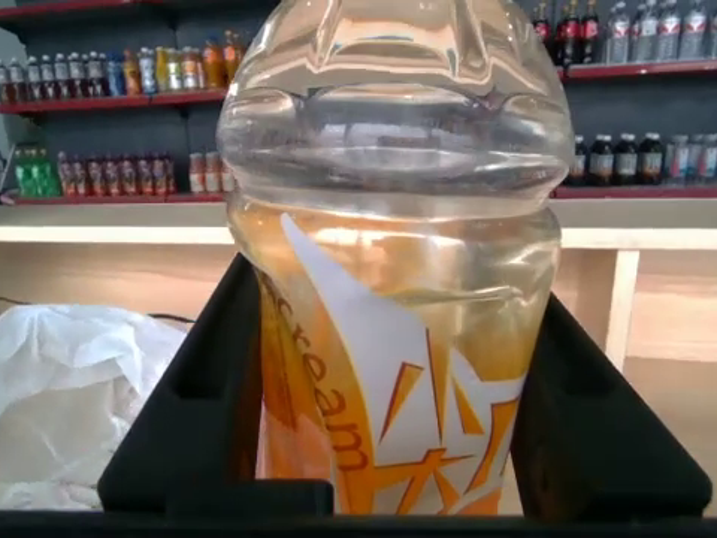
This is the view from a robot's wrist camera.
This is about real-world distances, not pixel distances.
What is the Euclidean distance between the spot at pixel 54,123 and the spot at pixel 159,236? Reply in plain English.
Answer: Measured point to point, the spot at pixel 54,123 and the spot at pixel 159,236 are 1.817 m apart.
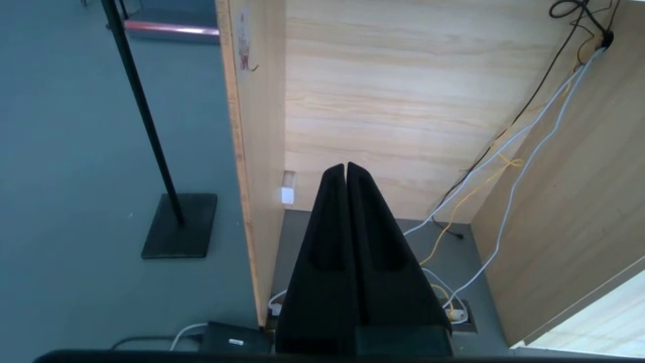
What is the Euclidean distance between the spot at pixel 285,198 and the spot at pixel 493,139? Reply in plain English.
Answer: Measured point to point, the spot at pixel 285,198 and the spot at pixel 493,139 are 0.667 m apart.
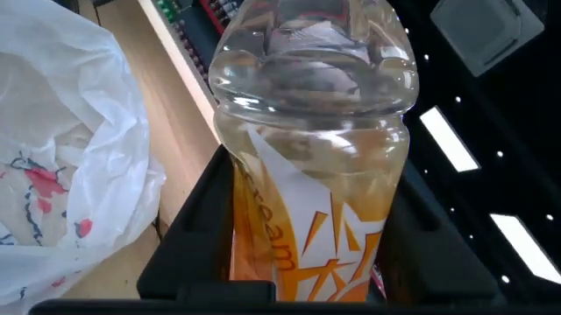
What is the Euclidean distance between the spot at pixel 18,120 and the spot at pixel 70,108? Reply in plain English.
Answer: Measured point to point, the spot at pixel 18,120 and the spot at pixel 70,108 are 0.050 m apart.
